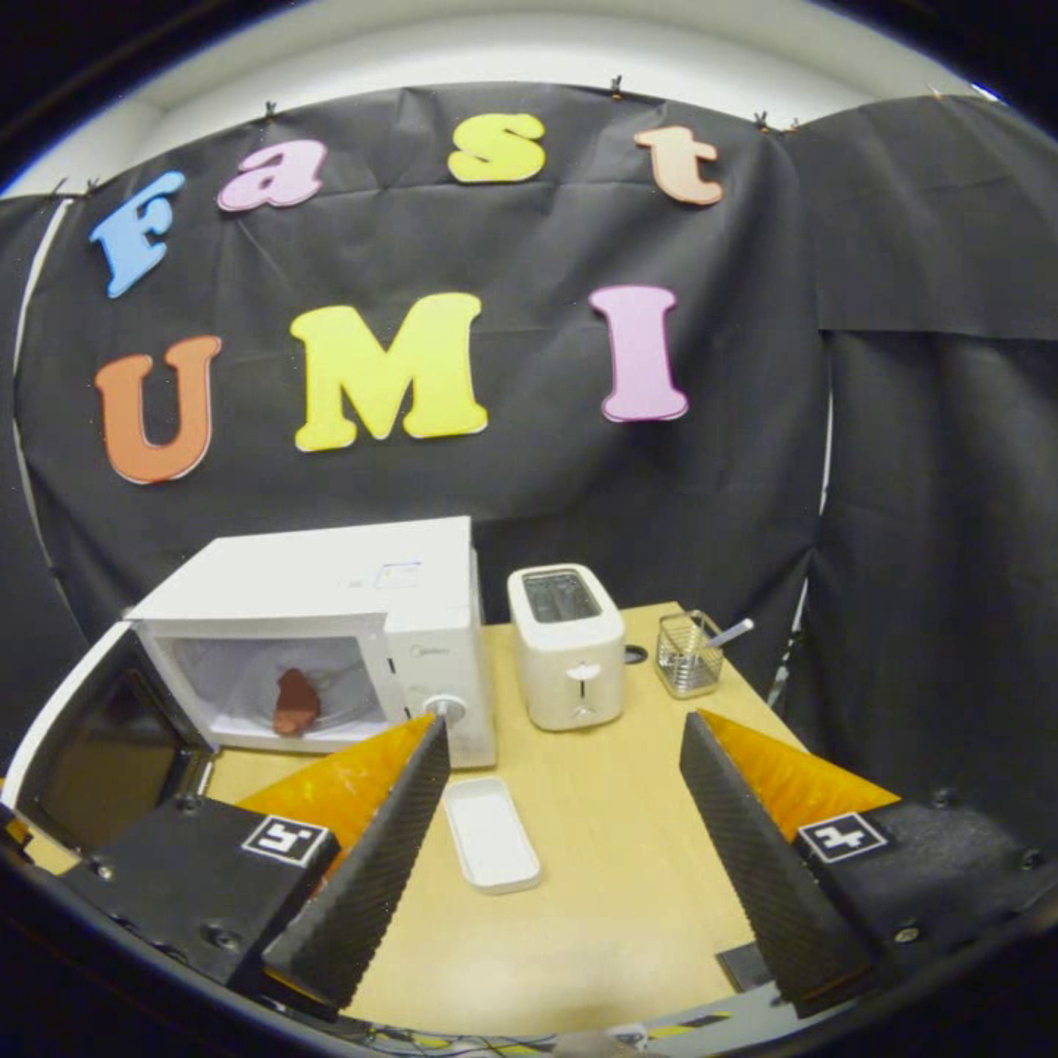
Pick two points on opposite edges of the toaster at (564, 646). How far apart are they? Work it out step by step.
Actual size: about 12.6 cm
Edges: (517, 652), (624, 639)
Size in pixels = sqrt((624 - 517)^2 + (652 - 639)^2) = 108 px
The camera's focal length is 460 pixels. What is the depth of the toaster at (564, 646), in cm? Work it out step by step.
Depth = focal length * actual size / size in pixels = 460 * 12.6 / 108 = 53.7 cm
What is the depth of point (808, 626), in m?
1.048
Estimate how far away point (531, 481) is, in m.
0.869
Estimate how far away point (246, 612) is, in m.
0.404
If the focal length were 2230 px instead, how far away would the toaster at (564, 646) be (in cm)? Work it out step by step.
Depth = focal length * actual size / size in pixels = 2230 * 12.6 / 108 = 260.2 cm
